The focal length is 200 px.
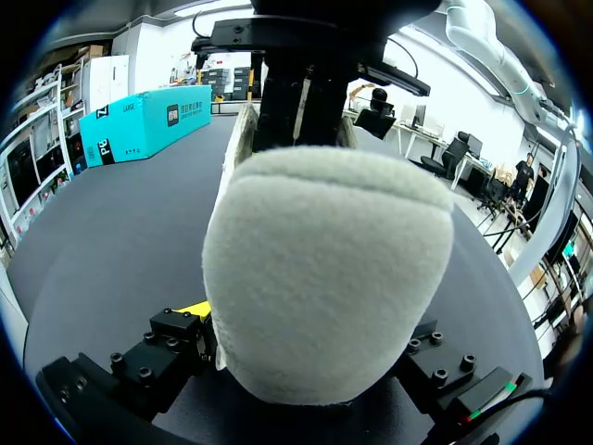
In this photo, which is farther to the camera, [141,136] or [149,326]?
[141,136]

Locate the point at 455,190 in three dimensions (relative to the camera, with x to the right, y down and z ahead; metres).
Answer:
(3.050, -0.699, 2.744)

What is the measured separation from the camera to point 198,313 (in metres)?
0.076

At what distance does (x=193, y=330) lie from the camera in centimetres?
6.1

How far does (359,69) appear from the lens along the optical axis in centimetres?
7.9

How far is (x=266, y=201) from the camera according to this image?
0.044m

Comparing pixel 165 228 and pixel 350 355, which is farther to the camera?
pixel 165 228

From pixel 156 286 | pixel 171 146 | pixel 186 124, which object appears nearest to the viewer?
pixel 156 286

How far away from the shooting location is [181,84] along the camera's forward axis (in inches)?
86.23

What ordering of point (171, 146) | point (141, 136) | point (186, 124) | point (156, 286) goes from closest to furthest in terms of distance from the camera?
1. point (156, 286)
2. point (141, 136)
3. point (171, 146)
4. point (186, 124)

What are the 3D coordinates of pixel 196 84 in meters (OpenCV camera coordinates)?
(-1.359, -1.978, 1.927)

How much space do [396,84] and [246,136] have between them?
0.320 feet

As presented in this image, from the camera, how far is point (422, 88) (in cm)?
7.5

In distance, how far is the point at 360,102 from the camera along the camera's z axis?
2331 millimetres

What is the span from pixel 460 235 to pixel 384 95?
7.092 feet

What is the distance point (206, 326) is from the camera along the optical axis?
0.236 feet

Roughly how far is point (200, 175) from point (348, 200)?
0.289 m

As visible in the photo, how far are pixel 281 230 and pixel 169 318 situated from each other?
61 mm

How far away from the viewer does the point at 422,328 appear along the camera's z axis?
0.205ft

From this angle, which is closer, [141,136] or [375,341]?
[375,341]

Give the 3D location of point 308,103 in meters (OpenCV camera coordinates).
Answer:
(0.007, -0.067, 0.090)

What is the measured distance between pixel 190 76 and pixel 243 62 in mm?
1022

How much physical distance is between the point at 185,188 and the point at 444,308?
0.338 metres
